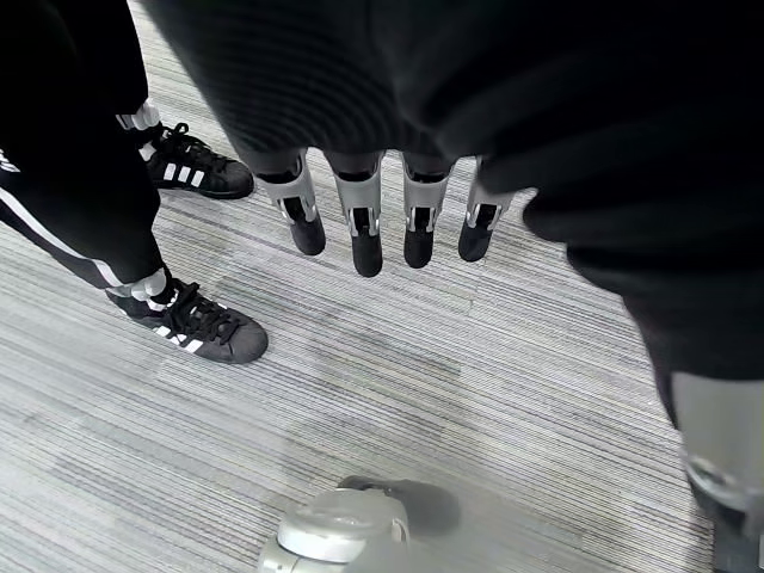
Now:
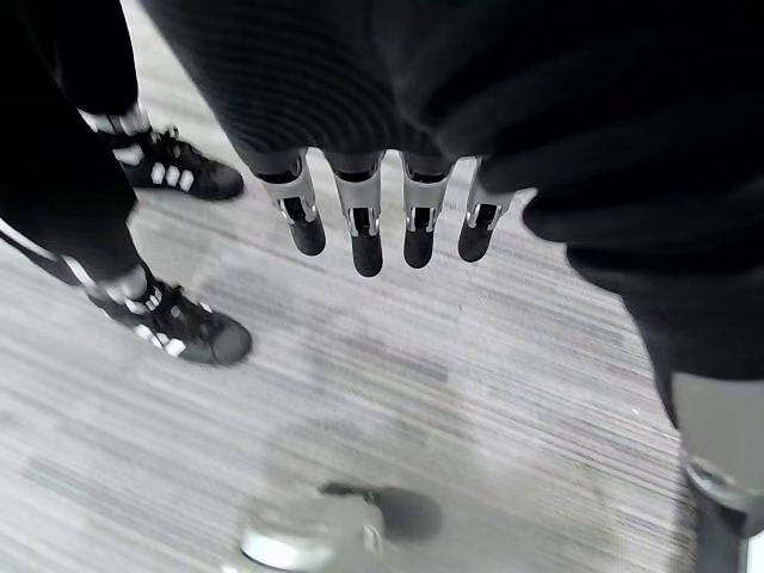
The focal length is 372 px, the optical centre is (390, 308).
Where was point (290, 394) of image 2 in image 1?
[307, 391]
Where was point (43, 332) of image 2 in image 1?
[64, 334]
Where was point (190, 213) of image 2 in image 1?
[202, 210]
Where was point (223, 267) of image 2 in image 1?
[236, 265]
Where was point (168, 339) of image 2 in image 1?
[187, 337]
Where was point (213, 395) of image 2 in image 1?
[231, 393]
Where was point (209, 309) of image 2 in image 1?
[225, 307]
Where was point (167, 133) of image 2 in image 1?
[176, 128]
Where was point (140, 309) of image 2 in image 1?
[159, 307]
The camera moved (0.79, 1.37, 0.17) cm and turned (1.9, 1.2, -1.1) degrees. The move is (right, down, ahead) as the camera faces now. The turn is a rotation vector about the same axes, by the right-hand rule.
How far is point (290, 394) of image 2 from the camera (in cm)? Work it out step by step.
In image 1: (307, 391)
Lens distortion: small
Without the rotation = (307, 391) rotated by (-1.9, -1.2, 1.1) degrees = (296, 403)
Shift in y = 403 - 394 = 9 px, too small to triangulate
Depth ≈ 56.3 cm
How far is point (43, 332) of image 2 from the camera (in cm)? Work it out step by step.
In image 1: (64, 334)
Lens distortion: small
Without the rotation = (64, 334) rotated by (-1.9, -1.2, 1.1) degrees = (49, 341)
Shift in y = 341 - 332 = 9 px, too small to triangulate
Depth ≈ 58.5 cm
